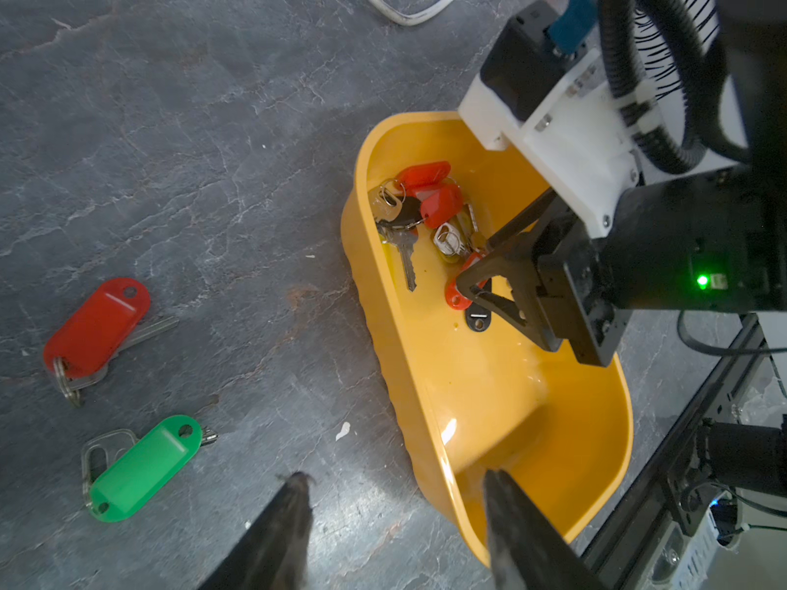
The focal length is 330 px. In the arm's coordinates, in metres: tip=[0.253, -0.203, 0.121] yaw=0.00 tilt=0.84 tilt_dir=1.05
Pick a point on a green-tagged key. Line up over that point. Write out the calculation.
Green-tagged key: at (136, 476)
Spot straight below the gripper: (303, 432)
Offset right in the picture ≈ -0.076 m
Offset up in the picture ≈ -0.012 m
Picture right, in the arm's axes = (cos(yaw), sin(yaw)) = (cos(0.00), sin(0.00)) = (1.000, 0.000)
Picture up, in the arm's axes = (-sin(yaw), cos(yaw)) = (0.000, 1.000)
Move = offset right · picture right + offset up · picture up = -0.076 · (1.000, 0.000) + (-0.012) · (0.000, 1.000) = (-0.076, -0.012) m
Goal = tip + move = (0.253, -0.203) + (-0.076, -0.012) = (0.177, -0.215) m
Length of the move = √((-0.076)² + (-0.012)²) = 0.077 m
Lined up to begin with (within 0.02 m)? 0.077 ≥ 0.02, so no
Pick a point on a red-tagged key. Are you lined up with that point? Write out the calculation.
Red-tagged key: at (84, 342)
Spot straight below the gripper: (303, 432)
Offset right in the picture ≈ -0.104 m
Offset up in the picture ≈ 0.044 m
Picture right, in the arm's axes = (cos(yaw), sin(yaw)) = (cos(0.00), sin(0.00)) = (1.000, 0.000)
Picture up, in the arm's axes = (-sin(yaw), cos(yaw)) = (0.000, 1.000)
Move = offset right · picture right + offset up · picture up = -0.104 · (1.000, 0.000) + 0.044 · (0.000, 1.000) = (-0.104, 0.044) m
Goal = tip + move = (0.253, -0.203) + (-0.104, 0.044) = (0.149, -0.159) m
Length of the move = √((-0.104)² + 0.044²) = 0.113 m
Lined up (within 0.02 m)? 0.113 ≥ 0.02, so no
